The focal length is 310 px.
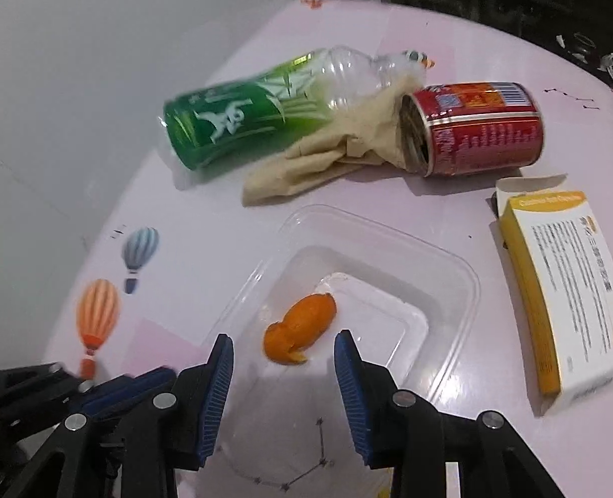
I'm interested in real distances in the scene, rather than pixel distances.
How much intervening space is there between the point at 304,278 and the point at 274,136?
0.393ft

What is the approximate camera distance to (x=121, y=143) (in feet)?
1.06

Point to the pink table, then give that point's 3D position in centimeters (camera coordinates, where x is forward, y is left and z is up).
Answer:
(195,267), at (22.6, 8.5, -1.4)

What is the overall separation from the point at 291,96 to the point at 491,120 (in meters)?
0.14

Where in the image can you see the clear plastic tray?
[461,309]

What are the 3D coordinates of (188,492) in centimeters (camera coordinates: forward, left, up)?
(14.5, 7.5, -16.0)

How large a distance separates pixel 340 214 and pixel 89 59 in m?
0.33

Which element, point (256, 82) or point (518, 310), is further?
point (256, 82)

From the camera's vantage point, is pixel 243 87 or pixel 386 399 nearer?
pixel 386 399

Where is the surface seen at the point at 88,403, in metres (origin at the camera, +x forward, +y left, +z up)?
(0.104, 0.101, -0.071)

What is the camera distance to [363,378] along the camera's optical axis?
0.09m

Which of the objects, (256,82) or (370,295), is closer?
(370,295)

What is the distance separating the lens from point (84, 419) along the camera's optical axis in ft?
0.19

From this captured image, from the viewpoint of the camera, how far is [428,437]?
2.41 inches

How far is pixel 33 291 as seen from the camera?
254mm

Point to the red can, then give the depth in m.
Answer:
(475, 129), 0.159 m

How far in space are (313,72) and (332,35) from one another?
21.7cm

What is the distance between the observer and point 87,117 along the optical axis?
268 millimetres

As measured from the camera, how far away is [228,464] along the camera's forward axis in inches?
5.99

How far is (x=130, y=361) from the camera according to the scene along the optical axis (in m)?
0.20
